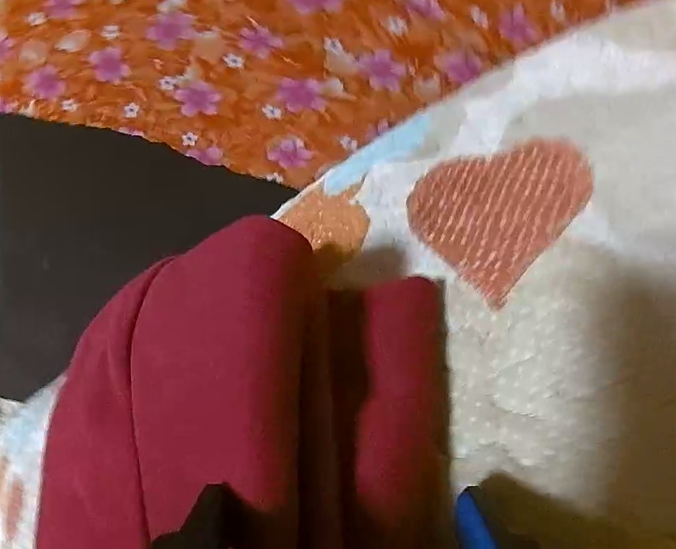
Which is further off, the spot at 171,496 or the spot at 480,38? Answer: The spot at 480,38
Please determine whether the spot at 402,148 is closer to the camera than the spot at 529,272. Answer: No
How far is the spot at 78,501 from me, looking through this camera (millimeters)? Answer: 149 millimeters
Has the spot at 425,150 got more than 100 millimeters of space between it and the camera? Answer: Yes
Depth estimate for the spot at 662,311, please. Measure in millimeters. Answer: 112 millimeters
